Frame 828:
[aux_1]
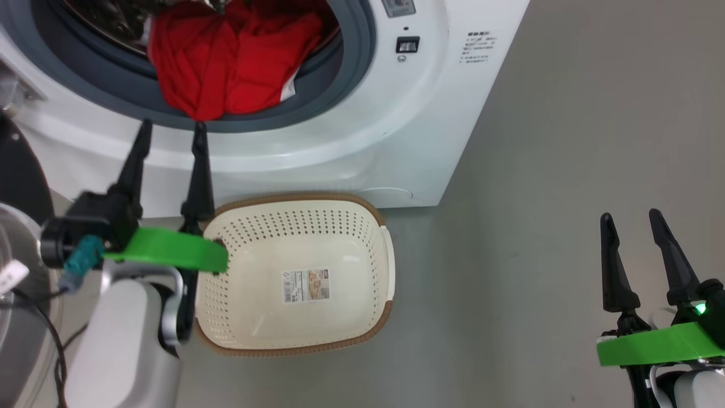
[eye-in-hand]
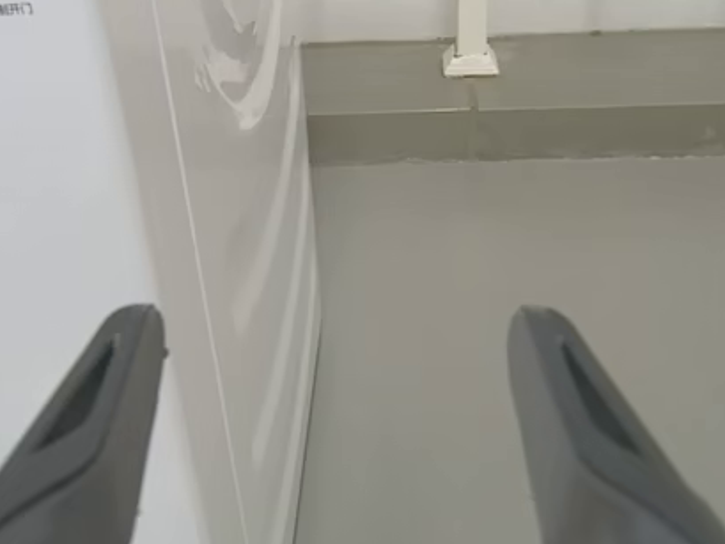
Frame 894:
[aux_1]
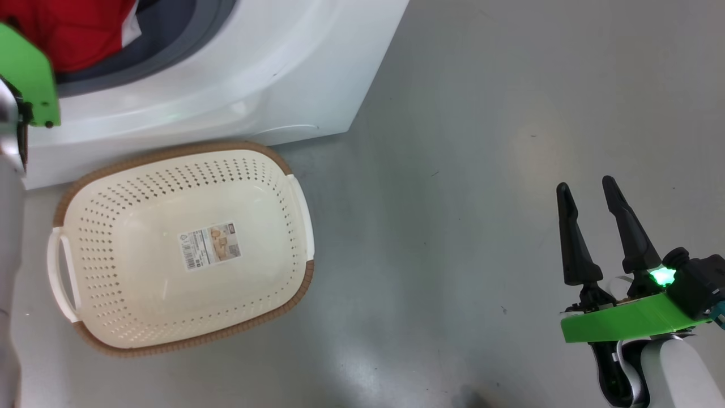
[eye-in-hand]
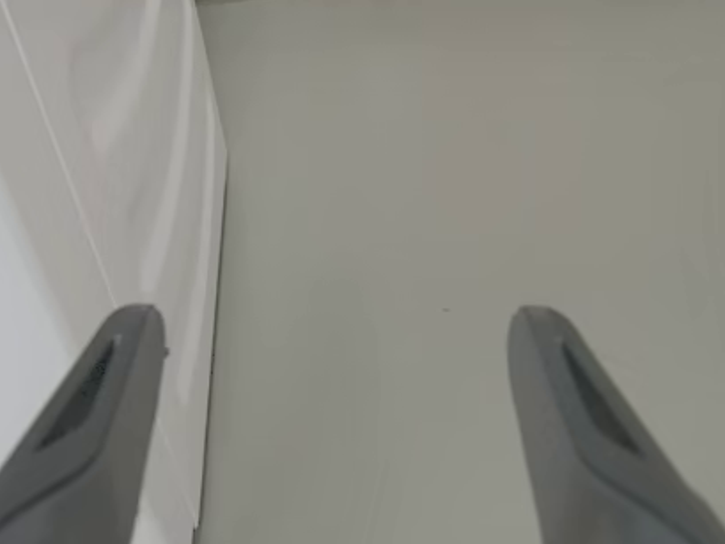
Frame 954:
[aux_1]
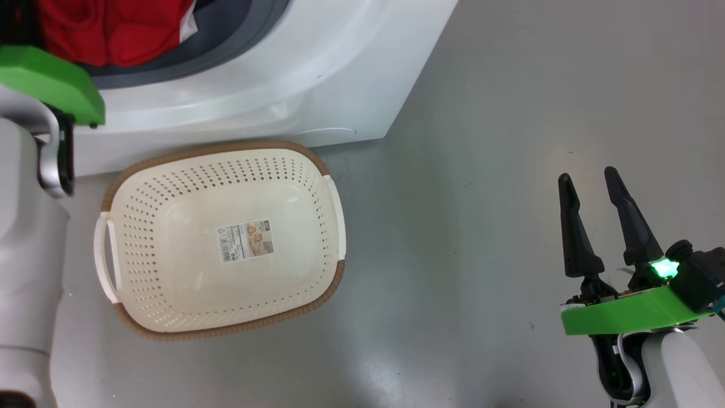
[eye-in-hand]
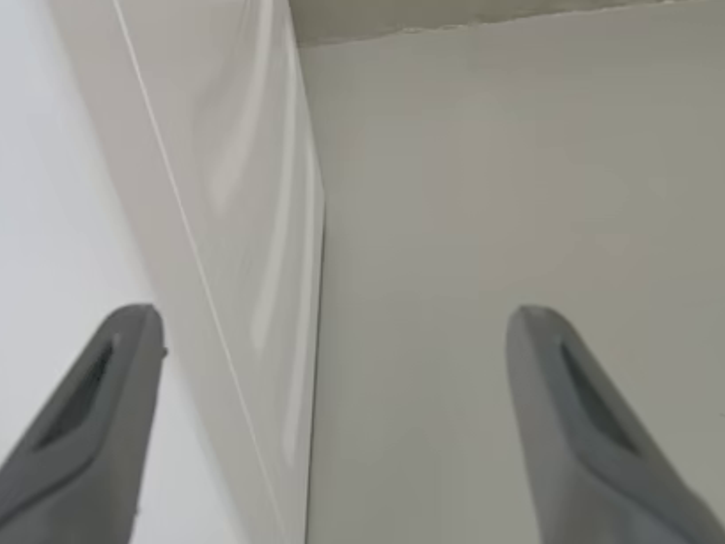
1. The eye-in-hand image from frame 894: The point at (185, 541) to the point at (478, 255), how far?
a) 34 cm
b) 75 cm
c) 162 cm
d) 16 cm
a) 34 cm
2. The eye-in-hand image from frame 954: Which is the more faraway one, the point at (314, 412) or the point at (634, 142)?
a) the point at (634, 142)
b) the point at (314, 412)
a) the point at (634, 142)
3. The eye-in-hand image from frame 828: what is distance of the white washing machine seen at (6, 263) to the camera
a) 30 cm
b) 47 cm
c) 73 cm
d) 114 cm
a) 30 cm
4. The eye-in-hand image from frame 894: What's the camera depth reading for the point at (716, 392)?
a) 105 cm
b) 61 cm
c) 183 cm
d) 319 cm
b) 61 cm
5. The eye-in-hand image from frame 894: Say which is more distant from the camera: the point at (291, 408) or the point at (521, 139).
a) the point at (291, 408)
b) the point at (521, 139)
b) the point at (521, 139)
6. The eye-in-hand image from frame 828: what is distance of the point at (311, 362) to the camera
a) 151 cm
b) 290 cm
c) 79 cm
c) 79 cm
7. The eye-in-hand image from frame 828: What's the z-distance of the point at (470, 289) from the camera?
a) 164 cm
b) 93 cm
b) 93 cm
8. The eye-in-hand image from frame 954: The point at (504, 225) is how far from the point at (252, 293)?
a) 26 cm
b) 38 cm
b) 38 cm
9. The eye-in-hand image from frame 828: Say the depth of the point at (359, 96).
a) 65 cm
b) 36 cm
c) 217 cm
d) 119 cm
d) 119 cm
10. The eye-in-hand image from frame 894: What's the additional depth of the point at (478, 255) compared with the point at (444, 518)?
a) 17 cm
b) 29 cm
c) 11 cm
a) 17 cm
